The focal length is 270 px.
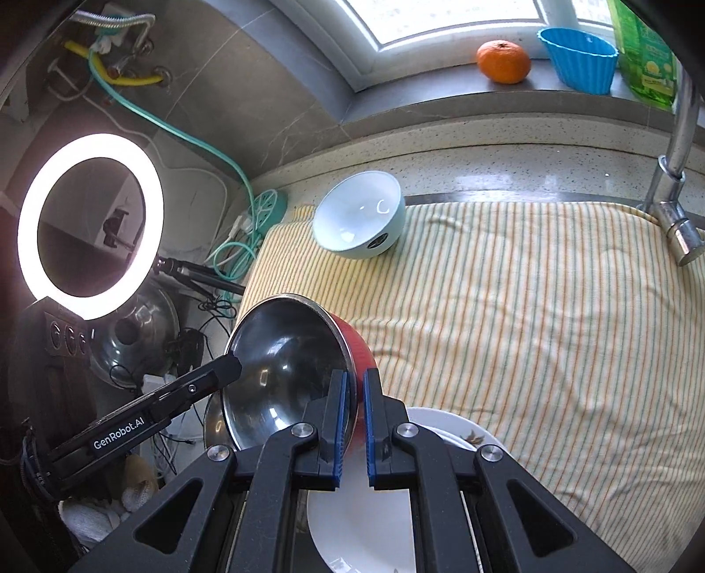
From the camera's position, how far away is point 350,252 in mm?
269

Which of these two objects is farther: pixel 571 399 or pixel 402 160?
pixel 402 160

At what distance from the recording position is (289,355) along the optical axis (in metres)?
0.184

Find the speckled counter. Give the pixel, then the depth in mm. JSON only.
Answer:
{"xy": [507, 159], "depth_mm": 292}

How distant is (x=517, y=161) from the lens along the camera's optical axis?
11.11 inches

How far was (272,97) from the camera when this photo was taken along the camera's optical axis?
0.327 metres

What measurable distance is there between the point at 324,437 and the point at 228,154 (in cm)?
62.6

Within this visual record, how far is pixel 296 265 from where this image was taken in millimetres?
390

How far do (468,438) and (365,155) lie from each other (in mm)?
440

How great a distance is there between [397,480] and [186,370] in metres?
0.632

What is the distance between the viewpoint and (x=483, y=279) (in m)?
0.238

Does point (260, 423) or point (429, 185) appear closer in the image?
point (260, 423)

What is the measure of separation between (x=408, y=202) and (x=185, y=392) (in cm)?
34.5

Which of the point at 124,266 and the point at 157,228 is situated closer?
the point at 124,266

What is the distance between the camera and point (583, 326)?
171 mm

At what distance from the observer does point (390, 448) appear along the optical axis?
0.074 metres

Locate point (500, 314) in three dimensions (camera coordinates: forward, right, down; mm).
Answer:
(218, 130, 8)

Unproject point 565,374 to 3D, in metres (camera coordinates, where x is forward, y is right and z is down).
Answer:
(0.170, 0.173, 0.056)

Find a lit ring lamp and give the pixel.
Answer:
(88, 225)

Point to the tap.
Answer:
(674,176)
